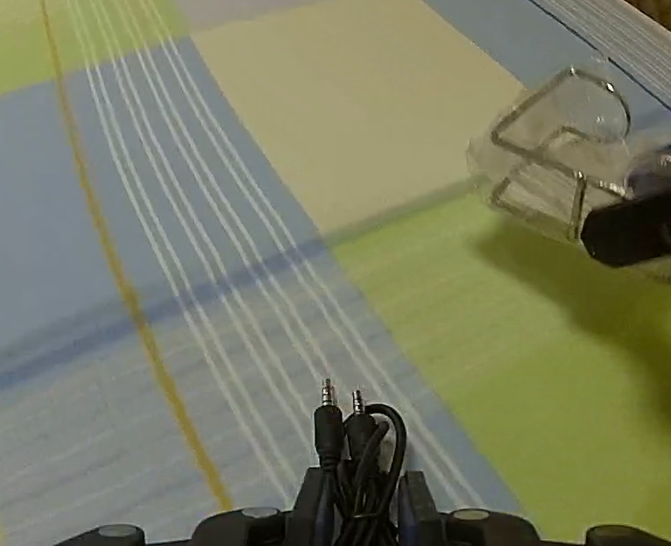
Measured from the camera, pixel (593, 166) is 194mm away.
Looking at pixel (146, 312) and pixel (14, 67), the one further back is pixel (14, 67).
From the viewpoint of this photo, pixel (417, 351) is 220mm away.
